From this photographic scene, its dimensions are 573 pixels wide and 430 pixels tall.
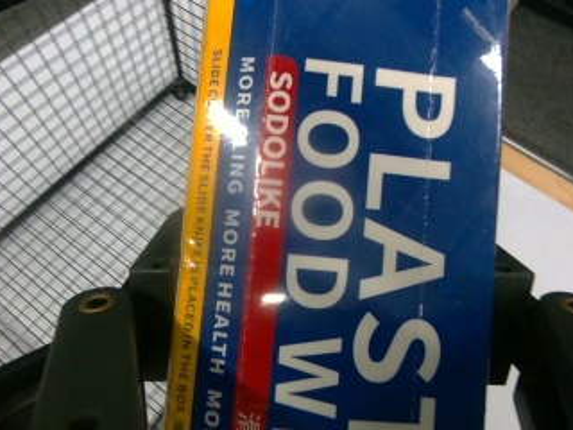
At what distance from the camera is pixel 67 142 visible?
0.330 meters

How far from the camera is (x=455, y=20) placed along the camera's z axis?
0.064 m

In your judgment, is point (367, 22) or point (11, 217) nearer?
point (367, 22)

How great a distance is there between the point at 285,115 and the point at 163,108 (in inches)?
13.17

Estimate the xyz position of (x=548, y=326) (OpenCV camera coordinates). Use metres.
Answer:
(0.043, 0.018, 0.065)

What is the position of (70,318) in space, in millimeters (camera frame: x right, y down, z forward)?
(-35, 17, 62)

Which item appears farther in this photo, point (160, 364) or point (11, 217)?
point (11, 217)

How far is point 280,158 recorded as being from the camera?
0.061 metres

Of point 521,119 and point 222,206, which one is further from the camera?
point 521,119

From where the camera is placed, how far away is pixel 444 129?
0.063 meters

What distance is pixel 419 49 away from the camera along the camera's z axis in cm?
6.3

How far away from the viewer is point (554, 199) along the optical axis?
382 millimetres

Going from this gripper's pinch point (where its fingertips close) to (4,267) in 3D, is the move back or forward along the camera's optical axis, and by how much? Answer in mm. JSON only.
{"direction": "forward", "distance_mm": 175}

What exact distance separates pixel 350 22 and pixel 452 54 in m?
0.017

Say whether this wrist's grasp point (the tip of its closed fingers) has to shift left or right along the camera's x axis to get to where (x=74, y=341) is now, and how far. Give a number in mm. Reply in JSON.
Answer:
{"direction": "left", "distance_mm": 36}

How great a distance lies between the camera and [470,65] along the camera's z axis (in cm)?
6.3

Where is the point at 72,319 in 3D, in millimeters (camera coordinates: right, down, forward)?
(-35, 17, 61)

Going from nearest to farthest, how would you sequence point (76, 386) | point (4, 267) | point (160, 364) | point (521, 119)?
point (76, 386) → point (160, 364) → point (4, 267) → point (521, 119)

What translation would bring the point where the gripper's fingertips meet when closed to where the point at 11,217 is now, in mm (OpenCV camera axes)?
(-226, -6, 190)

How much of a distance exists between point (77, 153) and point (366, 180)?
33.7 centimetres

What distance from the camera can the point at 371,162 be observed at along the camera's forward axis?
0.061 metres

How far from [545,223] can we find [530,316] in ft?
1.153

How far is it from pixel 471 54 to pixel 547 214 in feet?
1.222

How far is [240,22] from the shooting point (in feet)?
0.205

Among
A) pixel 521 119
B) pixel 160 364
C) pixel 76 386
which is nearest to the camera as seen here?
pixel 76 386

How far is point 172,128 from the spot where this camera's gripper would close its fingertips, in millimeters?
282

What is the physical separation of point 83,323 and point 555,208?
0.423 m
